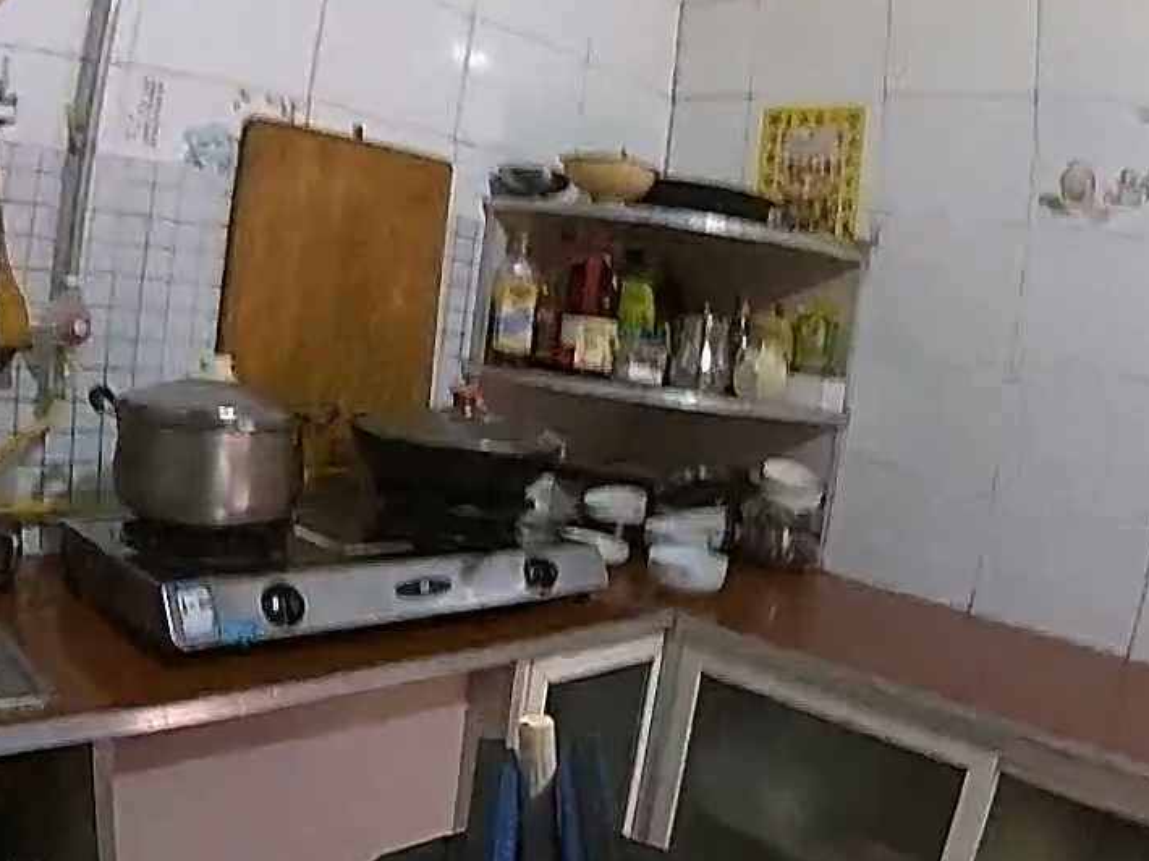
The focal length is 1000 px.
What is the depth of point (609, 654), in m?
1.446
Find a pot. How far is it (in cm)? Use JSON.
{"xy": [207, 453], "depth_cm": 113.0}
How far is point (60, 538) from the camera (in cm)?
124.2
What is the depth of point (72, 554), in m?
1.212
